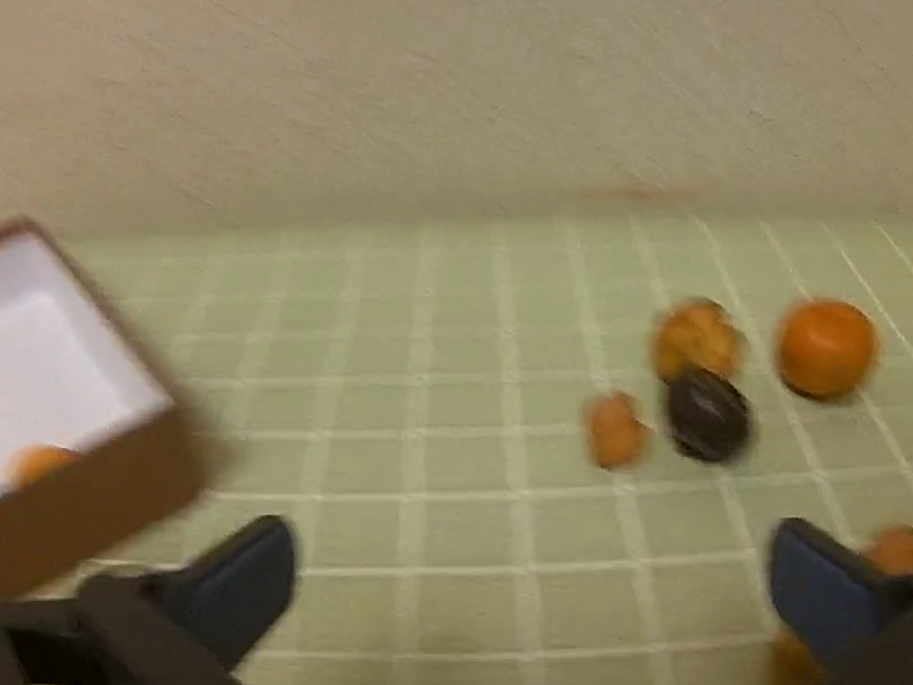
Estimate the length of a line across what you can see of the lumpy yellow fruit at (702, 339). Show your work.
Physical size ≈ 3.7 cm
Endpoints: (653, 342), (743, 338)
Size in the image = √((743 − 653)² + (342 − 338)²) = 90 px
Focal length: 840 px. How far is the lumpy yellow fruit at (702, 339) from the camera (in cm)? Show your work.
Distance from the camera = focal length × physical size ÷ size in the image = 840 × 3.7 ÷ 90 = 34.5 cm
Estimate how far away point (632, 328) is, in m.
0.385
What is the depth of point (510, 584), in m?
0.261
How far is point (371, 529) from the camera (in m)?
0.279
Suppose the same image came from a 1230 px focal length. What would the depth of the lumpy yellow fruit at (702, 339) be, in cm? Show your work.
Distance from the camera = focal length × physical size ÷ size in the image = 1230 × 3.7 ÷ 90 = 50.6 cm
